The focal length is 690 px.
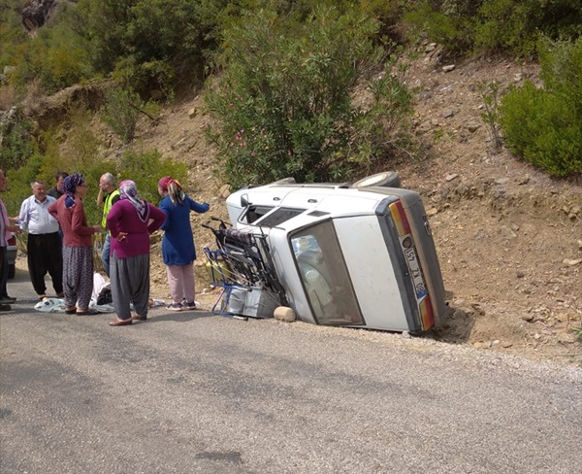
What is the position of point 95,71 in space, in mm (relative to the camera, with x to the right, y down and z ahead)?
(-6937, -5870, 24531)

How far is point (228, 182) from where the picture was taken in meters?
13.4

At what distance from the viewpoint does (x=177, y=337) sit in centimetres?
738

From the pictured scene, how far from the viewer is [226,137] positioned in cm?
1328

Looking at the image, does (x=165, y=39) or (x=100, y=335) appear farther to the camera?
(x=165, y=39)

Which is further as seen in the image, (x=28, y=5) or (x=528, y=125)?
(x=28, y=5)

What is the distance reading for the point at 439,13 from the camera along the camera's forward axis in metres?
15.0

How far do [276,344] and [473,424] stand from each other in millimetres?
2708

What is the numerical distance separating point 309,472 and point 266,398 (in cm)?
130

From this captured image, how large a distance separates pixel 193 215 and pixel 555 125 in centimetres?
767

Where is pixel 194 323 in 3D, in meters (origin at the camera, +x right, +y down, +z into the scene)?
(-1.13, 1.02, 8.09)

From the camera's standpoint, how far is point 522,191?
10070mm

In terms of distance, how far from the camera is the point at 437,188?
11367mm

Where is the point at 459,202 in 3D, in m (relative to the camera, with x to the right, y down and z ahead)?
(2.65, -0.54, 10.87)

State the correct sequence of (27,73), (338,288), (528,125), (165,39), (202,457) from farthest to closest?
(27,73)
(165,39)
(528,125)
(338,288)
(202,457)

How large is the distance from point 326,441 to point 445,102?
10.4m

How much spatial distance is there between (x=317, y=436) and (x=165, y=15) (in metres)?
20.1

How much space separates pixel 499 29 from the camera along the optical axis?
13.7 meters

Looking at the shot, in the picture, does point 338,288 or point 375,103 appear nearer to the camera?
point 338,288

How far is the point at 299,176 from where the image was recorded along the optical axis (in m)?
12.4

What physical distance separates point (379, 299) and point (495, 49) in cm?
867

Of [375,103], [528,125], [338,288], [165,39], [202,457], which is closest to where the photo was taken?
[202,457]

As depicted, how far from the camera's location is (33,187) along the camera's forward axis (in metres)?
9.73
